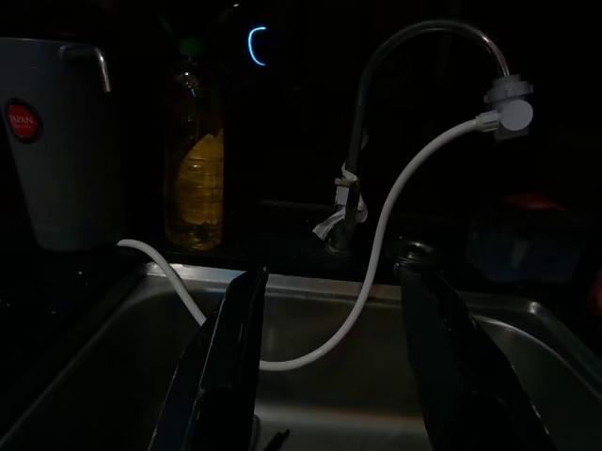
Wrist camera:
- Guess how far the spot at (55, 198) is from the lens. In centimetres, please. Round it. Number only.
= 42
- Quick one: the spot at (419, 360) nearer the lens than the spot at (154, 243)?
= yes
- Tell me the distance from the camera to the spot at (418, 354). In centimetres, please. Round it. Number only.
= 9
